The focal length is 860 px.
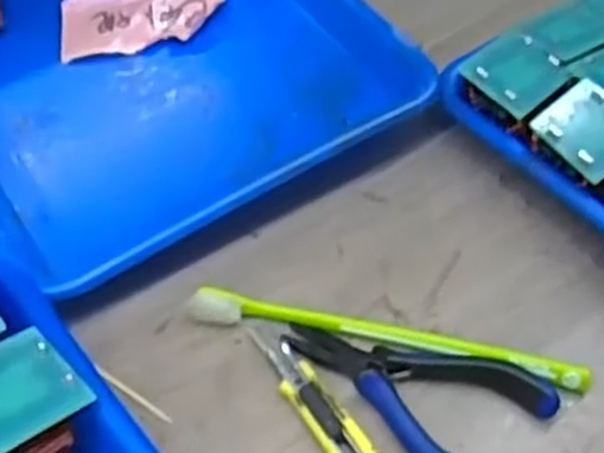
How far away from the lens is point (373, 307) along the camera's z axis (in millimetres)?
421

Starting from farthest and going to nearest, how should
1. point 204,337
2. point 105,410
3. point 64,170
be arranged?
point 64,170
point 204,337
point 105,410

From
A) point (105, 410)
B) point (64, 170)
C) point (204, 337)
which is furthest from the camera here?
point (64, 170)

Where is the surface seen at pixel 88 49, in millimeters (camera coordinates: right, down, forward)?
(-132, -112, 549)

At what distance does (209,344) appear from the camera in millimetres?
412

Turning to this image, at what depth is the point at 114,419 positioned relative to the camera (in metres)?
0.359

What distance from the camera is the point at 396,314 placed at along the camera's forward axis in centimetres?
41.8

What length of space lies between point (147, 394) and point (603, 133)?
256 millimetres

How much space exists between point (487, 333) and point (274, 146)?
159 mm

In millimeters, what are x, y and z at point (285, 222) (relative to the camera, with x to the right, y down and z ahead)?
(-8, -2, 459)

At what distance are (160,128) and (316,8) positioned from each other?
0.129m

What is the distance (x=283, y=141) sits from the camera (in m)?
0.486

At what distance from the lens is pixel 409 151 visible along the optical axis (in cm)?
48.4

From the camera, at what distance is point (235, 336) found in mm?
413

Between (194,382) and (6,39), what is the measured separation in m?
0.279

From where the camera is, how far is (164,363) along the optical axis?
40.7cm

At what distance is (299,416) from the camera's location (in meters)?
0.384

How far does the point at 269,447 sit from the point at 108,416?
0.230ft

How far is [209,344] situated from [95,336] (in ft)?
0.177

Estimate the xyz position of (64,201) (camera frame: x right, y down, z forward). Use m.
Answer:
(-0.126, -0.014, 0.472)

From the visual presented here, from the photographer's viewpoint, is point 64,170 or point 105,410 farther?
point 64,170

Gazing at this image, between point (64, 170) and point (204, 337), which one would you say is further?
point (64, 170)
